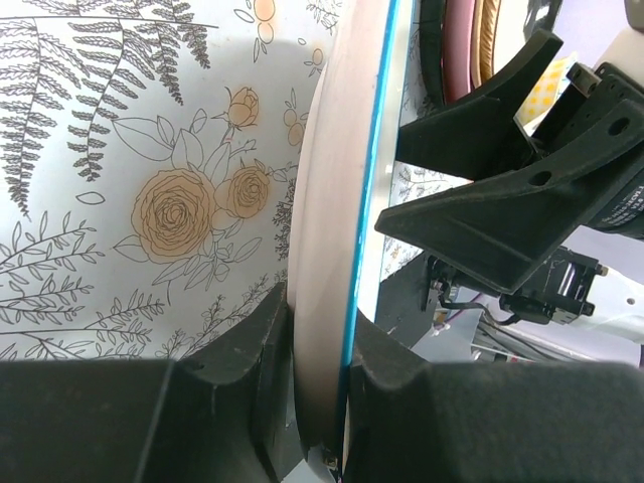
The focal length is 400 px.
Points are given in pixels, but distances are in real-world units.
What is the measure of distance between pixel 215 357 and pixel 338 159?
4.7 cm

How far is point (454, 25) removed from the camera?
0.254m

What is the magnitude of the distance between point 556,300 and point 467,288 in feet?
0.415

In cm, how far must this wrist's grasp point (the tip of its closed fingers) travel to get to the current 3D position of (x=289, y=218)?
8.4

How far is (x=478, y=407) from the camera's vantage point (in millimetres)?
31

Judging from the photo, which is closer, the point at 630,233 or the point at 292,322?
the point at 292,322

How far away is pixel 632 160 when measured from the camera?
154mm

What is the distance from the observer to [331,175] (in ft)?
0.273

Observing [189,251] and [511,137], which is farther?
[511,137]

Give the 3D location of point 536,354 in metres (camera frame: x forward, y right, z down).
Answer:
(0.743, 0.423, 0.208)

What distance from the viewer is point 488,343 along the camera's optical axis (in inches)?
31.10

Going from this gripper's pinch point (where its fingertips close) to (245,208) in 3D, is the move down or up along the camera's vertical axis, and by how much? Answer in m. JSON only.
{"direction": "up", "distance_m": 0.036}

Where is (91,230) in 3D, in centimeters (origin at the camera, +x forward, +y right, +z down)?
(14.0, -8.0, -0.5)

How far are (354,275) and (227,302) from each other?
13.4 centimetres

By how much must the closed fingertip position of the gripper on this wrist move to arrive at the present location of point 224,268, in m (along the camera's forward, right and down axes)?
(0.048, -0.043, -0.007)

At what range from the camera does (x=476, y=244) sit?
20.3 centimetres

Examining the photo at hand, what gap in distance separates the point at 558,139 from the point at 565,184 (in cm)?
5.7

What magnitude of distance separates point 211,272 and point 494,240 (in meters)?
0.142

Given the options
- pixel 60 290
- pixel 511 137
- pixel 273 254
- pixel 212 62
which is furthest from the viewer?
pixel 511 137

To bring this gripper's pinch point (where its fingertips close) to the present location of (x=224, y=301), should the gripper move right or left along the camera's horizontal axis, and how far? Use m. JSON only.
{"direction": "left", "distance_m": 0.045}

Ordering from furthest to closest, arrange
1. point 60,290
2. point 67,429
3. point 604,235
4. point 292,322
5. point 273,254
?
1. point 604,235
2. point 273,254
3. point 60,290
4. point 292,322
5. point 67,429

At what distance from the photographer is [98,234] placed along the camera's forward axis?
142 millimetres

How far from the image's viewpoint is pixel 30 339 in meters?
0.134

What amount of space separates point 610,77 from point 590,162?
0.063 m

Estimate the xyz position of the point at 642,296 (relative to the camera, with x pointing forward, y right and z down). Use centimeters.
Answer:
(39.8, 33.5, 5.2)

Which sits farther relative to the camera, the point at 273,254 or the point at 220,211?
the point at 273,254

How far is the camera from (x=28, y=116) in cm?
11.6
